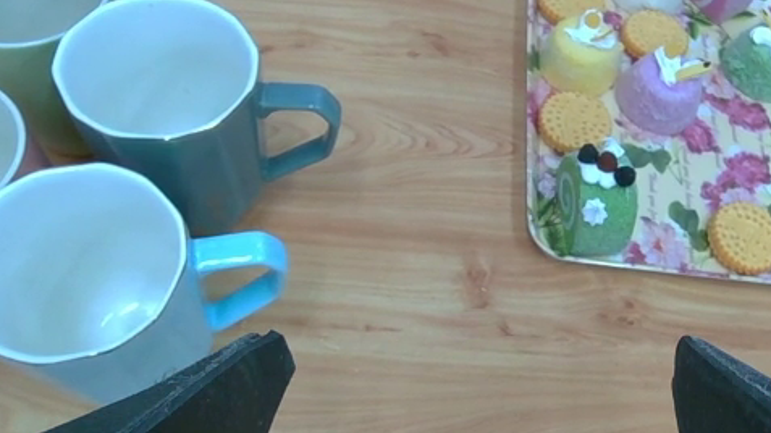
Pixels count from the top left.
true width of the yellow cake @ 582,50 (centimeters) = 5.3
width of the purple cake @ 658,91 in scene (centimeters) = 5.5
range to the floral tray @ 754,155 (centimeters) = 47.6
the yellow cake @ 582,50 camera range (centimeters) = 45.5
